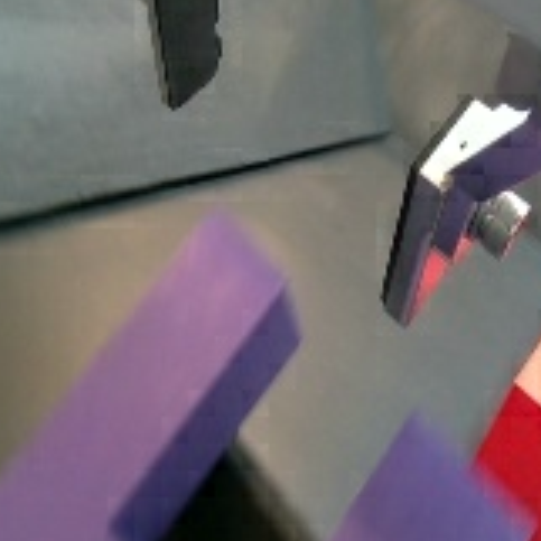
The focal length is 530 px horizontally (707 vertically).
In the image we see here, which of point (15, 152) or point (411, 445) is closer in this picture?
point (411, 445)

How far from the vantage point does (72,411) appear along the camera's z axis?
0.440 ft

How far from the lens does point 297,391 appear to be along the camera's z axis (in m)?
0.257

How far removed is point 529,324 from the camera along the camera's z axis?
1.250 ft

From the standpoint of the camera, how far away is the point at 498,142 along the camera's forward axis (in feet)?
0.313

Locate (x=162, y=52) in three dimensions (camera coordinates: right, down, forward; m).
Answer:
(-0.031, -0.048, 0.153)

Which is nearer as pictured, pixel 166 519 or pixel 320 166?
pixel 166 519

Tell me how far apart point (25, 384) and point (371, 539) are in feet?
0.514

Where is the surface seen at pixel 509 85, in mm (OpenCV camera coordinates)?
(43, -25, 96)

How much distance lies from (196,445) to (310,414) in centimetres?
11.8

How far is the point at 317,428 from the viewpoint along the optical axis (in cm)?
24.6

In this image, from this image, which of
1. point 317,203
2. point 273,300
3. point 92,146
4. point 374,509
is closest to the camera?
point 374,509

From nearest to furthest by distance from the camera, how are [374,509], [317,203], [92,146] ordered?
1. [374,509]
2. [92,146]
3. [317,203]

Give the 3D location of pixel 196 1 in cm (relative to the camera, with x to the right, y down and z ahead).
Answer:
(-2.1, -5.8, 15.1)

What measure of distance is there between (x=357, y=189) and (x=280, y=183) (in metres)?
0.076

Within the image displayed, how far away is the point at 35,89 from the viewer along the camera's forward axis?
11.23 inches

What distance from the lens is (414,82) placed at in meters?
0.537

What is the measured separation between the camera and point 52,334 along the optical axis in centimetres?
23.1

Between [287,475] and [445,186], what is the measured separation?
0.145 m

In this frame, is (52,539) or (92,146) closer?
(52,539)

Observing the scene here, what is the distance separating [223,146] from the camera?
380 mm

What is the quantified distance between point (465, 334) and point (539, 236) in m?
0.187
